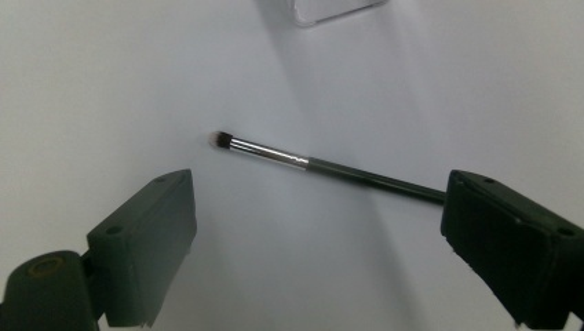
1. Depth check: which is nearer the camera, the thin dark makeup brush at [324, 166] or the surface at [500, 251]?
The surface at [500, 251]
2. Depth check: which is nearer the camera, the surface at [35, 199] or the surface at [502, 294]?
The surface at [502, 294]
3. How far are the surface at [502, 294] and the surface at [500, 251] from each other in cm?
~1.1 centimetres
